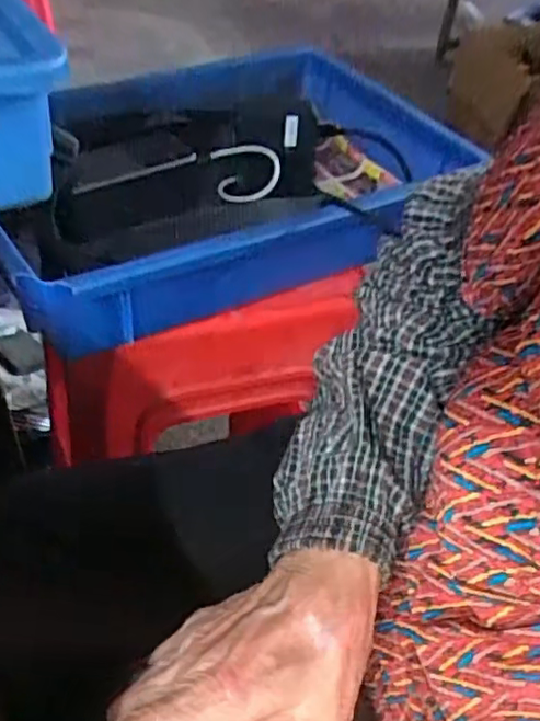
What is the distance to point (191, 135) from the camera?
77.9cm

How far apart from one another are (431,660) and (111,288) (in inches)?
13.08

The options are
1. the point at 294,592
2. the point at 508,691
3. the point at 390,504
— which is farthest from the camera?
the point at 390,504

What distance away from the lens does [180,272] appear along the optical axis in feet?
1.684

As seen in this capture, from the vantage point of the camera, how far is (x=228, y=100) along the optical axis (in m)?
0.805

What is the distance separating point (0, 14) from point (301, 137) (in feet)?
1.064

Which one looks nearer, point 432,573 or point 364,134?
point 432,573

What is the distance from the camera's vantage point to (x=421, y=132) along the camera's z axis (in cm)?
72.5

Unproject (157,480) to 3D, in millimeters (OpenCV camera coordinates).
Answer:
(-86, 93, 498)

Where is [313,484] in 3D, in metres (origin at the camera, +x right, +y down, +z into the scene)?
(0.020, 0.059, 0.304)

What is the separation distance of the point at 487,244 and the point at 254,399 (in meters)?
0.352

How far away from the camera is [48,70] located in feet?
1.232

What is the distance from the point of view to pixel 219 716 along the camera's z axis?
0.235 metres

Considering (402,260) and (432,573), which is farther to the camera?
(402,260)

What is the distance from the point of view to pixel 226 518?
498mm

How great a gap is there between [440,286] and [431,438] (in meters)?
0.081

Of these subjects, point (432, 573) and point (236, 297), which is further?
point (236, 297)

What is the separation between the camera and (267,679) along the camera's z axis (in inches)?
9.50

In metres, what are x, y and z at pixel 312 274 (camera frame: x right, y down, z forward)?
(0.036, -0.067, 0.620)

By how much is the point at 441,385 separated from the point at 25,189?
25.9 cm

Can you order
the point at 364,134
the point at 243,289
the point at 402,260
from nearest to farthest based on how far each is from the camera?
the point at 402,260 < the point at 243,289 < the point at 364,134

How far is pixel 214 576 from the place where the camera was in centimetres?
48.9

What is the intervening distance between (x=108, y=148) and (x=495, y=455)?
52.8cm
